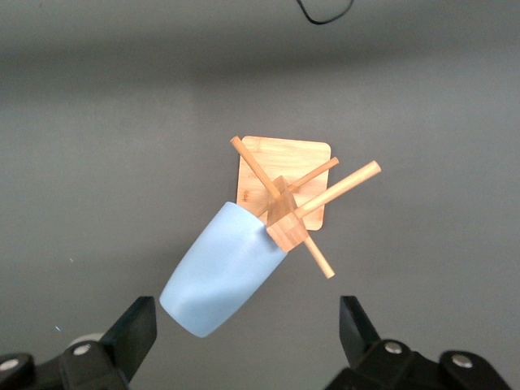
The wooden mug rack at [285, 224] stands 13.7 inches high.
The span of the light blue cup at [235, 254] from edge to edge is 2.7 inches.
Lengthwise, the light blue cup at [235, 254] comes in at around 4.2 inches.
